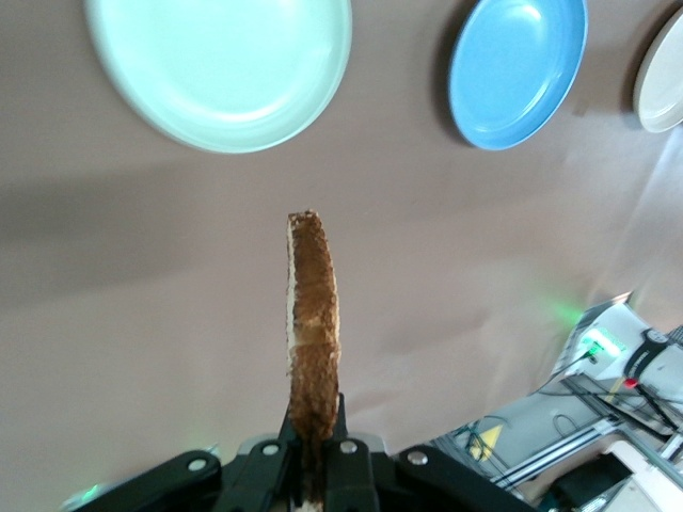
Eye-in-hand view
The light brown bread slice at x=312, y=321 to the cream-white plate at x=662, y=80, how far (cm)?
Measured in 3D, the distance from the light brown bread slice at x=312, y=321 to the cream-white plate at x=662, y=80 is 76.0cm.
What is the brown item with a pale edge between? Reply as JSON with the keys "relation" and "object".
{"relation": "between", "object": "gripper fingers"}
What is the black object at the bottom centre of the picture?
a robot gripper
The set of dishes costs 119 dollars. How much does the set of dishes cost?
The set of dishes costs 119 dollars.
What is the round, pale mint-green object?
a plate
